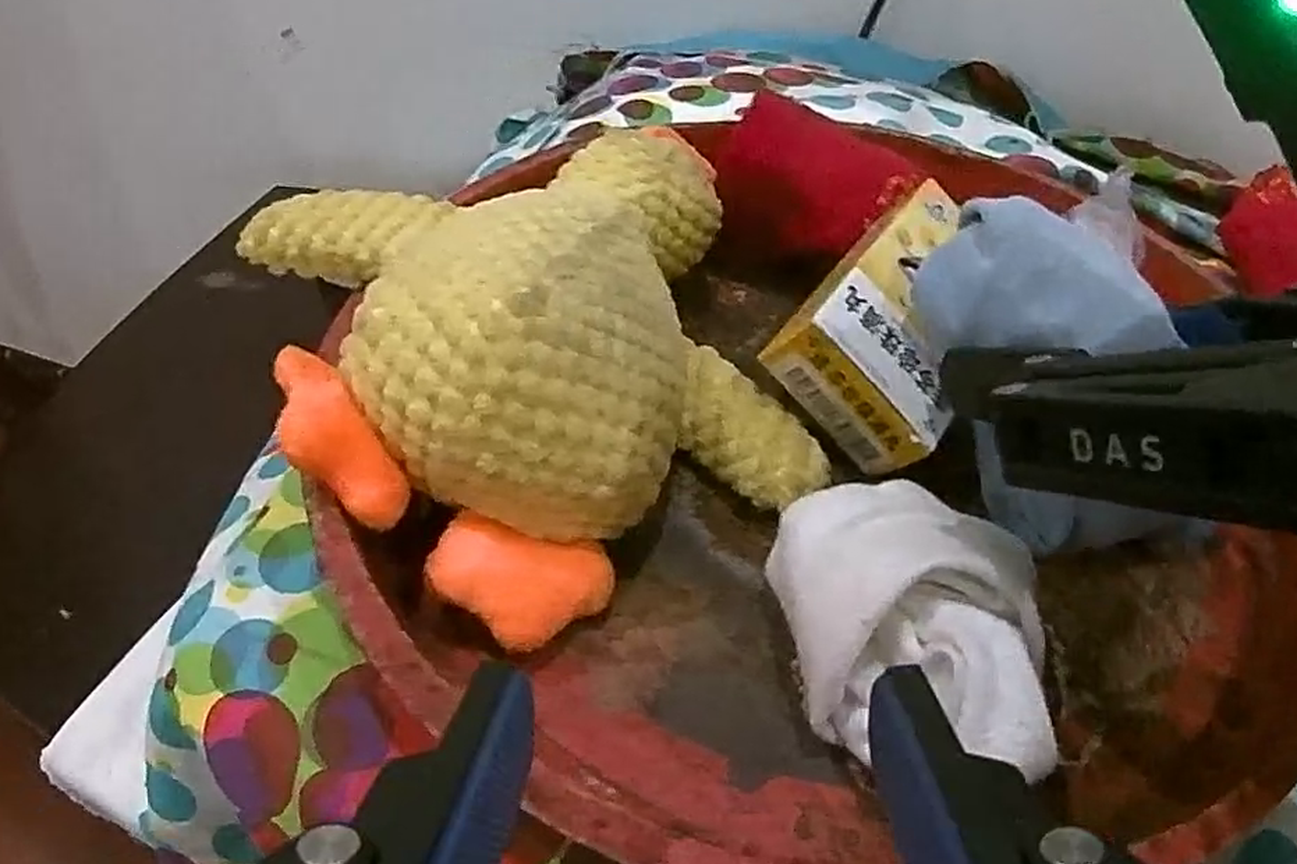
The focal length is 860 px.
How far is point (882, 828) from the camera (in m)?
0.177
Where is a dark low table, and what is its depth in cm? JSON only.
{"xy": [71, 466], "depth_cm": 42.7}
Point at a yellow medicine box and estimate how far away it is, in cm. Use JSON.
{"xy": [860, 340], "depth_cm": 22.9}
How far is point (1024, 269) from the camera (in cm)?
21.1
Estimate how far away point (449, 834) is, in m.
0.079
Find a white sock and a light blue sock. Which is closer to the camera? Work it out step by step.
White sock: pixel (909, 605), depth: about 16.9 cm
Light blue sock: pixel (1048, 314), depth: about 20.4 cm
Compare the depths: 16.9 < 20.4
Answer: white sock
